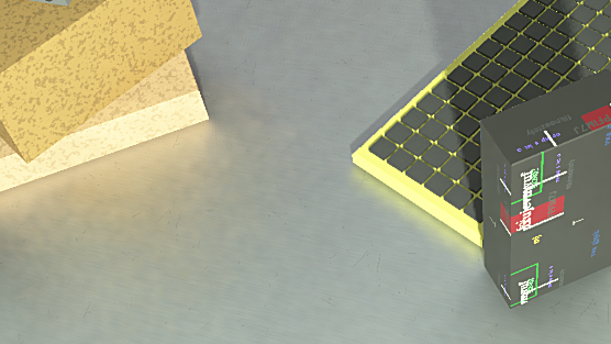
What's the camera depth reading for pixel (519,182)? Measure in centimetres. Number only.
59.4

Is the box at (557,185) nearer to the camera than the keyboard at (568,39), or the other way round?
box

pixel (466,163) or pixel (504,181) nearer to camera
pixel (504,181)

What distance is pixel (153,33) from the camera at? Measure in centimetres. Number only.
82.9

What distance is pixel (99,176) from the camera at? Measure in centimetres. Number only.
84.2

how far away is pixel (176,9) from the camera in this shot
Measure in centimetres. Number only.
83.2

